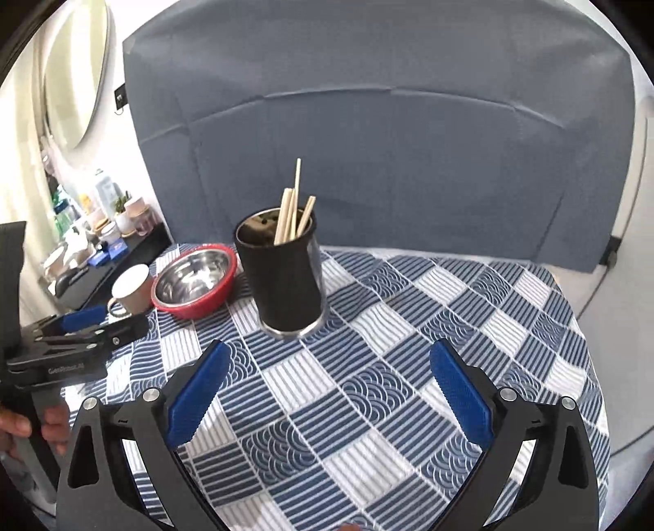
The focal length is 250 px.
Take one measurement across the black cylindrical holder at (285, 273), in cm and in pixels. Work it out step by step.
Real size ≈ 19.1 cm
Opposite edges: (272, 208), (288, 338)
Size in the image = sqrt((288 - 272)^2 + (338 - 208)^2) = 131 px
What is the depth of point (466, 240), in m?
0.442
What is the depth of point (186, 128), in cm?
40.0
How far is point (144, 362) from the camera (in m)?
0.328
